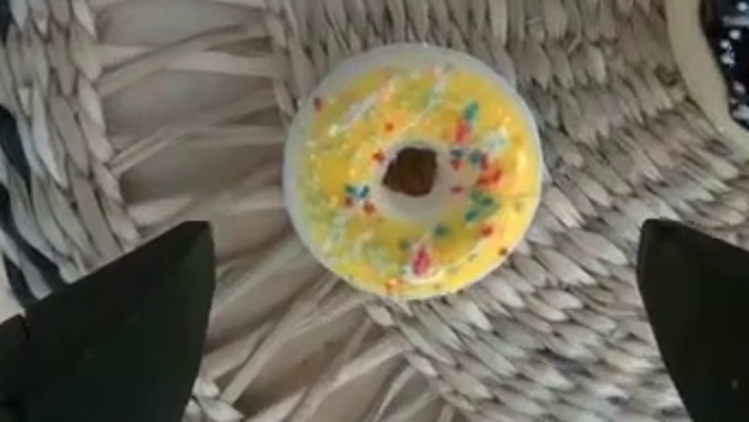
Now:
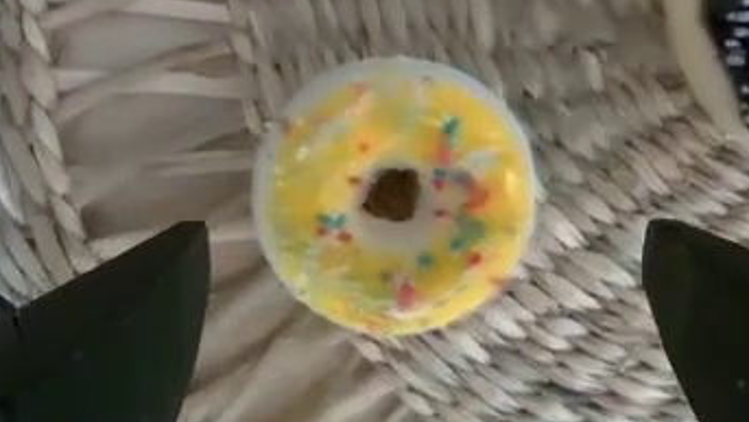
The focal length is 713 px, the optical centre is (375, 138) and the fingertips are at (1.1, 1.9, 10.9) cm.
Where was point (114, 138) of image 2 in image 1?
[154, 111]
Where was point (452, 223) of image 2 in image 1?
[466, 198]
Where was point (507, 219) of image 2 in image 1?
[516, 196]
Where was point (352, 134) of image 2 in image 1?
[379, 114]
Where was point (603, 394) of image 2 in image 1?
[594, 362]
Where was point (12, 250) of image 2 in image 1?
[55, 212]
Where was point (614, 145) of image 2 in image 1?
[614, 133]
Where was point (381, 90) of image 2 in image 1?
[407, 74]
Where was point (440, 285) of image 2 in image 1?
[453, 253]
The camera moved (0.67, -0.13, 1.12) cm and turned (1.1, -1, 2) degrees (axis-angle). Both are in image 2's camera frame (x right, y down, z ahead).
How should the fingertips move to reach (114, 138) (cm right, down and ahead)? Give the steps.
Match in image 1: (154, 111)
Lens distortion: small
Without the rotation = (154, 111) rotated by (-1.1, 1, -2) degrees = (167, 132)
Disparity in x = 167 - 114 = 53 px
Pixels from centre = 167 - 375 = -208 px
Depth = (focal length * move right - pixels from centre * move ahead) / disparity = (713 * 0.67 - (-208) * 1.12) / 53 = (477.71 - (-232.96)) / 53 = 710.67 / 53 = 13.4 cm
Right of the camera = (x - centre x) * depth / focal length = (114 - 375) * 13.4 / 713 = -4.9 cm
Down from the camera = (y - centre y) * depth / focal length = (138 - 138) * 13.4 / 713 = 0.0 cm
Offset = (right, down, depth) - fingertips = (-4.9, 0.0, 13.4) - (1.1, 1.9, 10.9) = (-6.0, -1.9, 2.5) cm
If I closed now, would that point be between the fingertips? no
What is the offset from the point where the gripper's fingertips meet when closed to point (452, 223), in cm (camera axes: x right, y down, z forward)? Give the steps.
Match in image 1: (466, 198)
Lens distortion: small
Without the rotation = (466, 198) rotated by (-1.1, 1, -2) degrees = (481, 209)
Disparity in x = 481 - 452 = 29 px
Pixels from centre = 481 - 375 = 106 px
Depth = (focal length * move right - pixels from centre * move ahead) / disparity = (713 * 0.67 - 106 * 1.12) / 29 = (477.71 - 118.72) / 29 = 358.99 / 29 = 12.4 cm
Right of the camera = (x - centre x) * depth / focal length = (452 - 375) * 12.4 / 713 = 1.3 cm
Down from the camera = (y - centre y) * depth / focal length = (223 - 138) * 12.4 / 713 = 1.5 cm
Offset = (right, down, depth) - fingertips = (1.3, 1.5, 12.4) - (1.1, 1.9, 10.9) = (0.2, -0.4, 1.5) cm
If I closed now, would that point be between the fingertips? no
